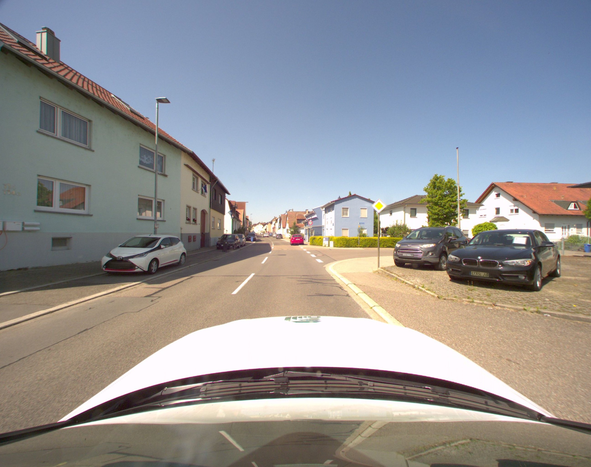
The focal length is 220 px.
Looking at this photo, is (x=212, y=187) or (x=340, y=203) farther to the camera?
(x=340, y=203)

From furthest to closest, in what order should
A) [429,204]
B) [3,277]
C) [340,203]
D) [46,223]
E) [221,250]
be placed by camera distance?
[340,203]
[221,250]
[429,204]
[46,223]
[3,277]

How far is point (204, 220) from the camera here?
74.5 ft

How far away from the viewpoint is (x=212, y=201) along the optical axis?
24470 millimetres

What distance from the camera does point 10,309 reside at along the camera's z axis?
4412 mm

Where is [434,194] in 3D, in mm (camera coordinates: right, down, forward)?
(9449, -2638, 15516)

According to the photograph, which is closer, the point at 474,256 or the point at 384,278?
the point at 474,256

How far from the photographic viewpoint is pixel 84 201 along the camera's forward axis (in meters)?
9.89

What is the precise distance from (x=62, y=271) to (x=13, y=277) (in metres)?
1.16

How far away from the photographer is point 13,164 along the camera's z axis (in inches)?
296

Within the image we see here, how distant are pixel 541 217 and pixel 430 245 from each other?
3615 cm

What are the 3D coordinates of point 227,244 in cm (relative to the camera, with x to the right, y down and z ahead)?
(-602, 102, 1851)

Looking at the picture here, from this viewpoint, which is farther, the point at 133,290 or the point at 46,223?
the point at 46,223

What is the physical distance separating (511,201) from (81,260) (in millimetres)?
49055

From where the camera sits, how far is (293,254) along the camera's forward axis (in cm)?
1673

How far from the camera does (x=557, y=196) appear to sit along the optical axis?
3329 cm

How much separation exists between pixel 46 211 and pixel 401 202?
117 feet

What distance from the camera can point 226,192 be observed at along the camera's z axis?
31.0 meters

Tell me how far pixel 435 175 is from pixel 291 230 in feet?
154

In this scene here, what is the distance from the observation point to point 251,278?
7.80 meters

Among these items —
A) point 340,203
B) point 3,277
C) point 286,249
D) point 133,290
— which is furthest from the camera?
point 340,203

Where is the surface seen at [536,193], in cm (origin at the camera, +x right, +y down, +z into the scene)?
(3600, -575, 3360)

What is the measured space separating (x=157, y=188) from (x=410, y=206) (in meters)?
29.5
